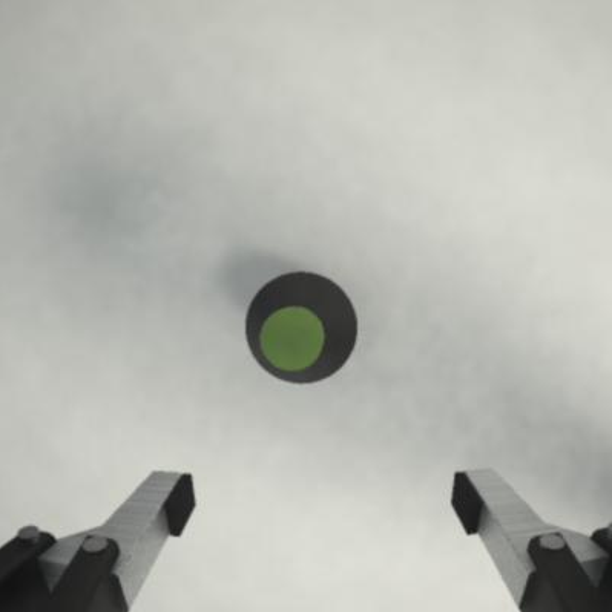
true distance the spot at pixel (109, 302) to the bottle at pixel (299, 329): 0.259 m.
viewer distance to the bottle at pixel (299, 329): 0.204 m.
the spot at pixel (109, 302) distance to camera: 0.386 m.
camera-to-spot at pixel (209, 105) distance: 0.369 m.
the spot at pixel (160, 336) range from camera: 0.383 m.
depth of the spot at pixel (243, 329): 0.377 m.
range the spot at pixel (243, 329) to the spot at pixel (160, 336): 0.079 m.
